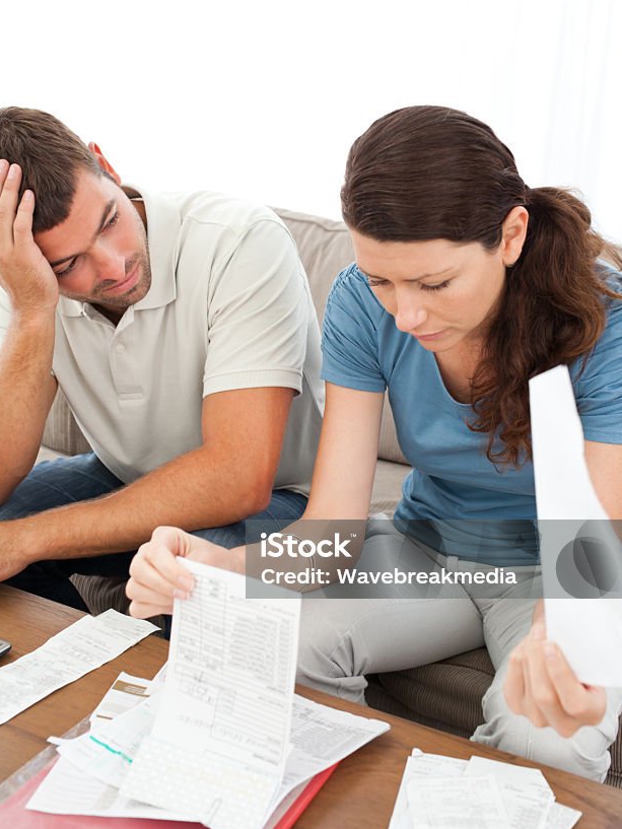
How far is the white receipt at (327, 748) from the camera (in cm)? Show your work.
Edge pixels: (297, 694), (278, 806)
Actual size ≈ 12.0 cm
Size in the image = √((297 − 278)² + (806 − 694)²) = 114 px
Focal length ≈ 920 px
Depth = focal length × actual size ÷ size in the image = 920 × 12.0 ÷ 114 = 96.8 cm
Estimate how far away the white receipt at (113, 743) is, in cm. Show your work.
Edge pixels: (151, 697), (106, 784)
Actual size ≈ 10.2 cm
Size in the image = √((151 − 106)² + (784 − 697)²) = 98 px
Depth = focal length × actual size ÷ size in the image = 920 × 10.2 ÷ 98 = 95.8 cm
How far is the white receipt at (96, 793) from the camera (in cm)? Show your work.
Edge pixels: (57, 758), (187, 821)
Actual size ≈ 14.0 cm
Size in the image = √((187 − 57)² + (821 − 758)²) = 144 px
Depth = focal length × actual size ÷ size in the image = 920 × 14.0 ÷ 144 = 89.4 cm
